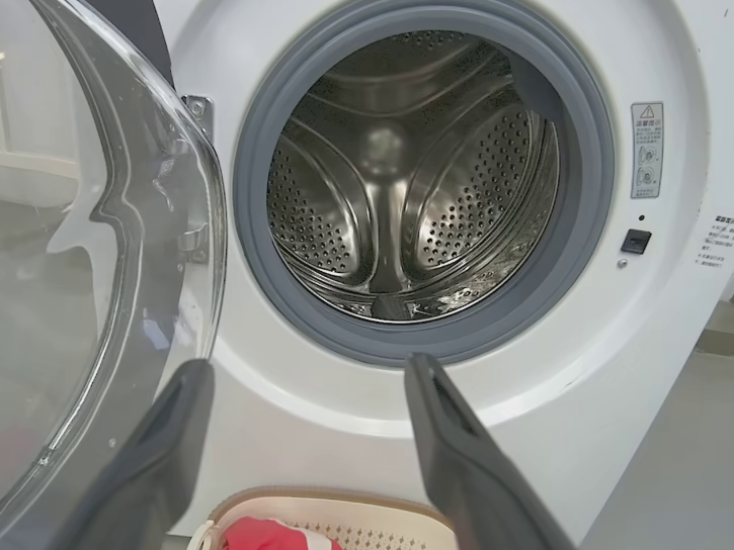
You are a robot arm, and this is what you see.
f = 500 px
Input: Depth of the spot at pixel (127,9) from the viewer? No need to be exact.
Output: 10 inches
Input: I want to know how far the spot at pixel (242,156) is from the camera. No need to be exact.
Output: 15 inches
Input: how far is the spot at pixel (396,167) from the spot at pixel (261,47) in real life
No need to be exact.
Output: 15 inches
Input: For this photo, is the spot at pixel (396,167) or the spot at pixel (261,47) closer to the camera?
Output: The spot at pixel (261,47)
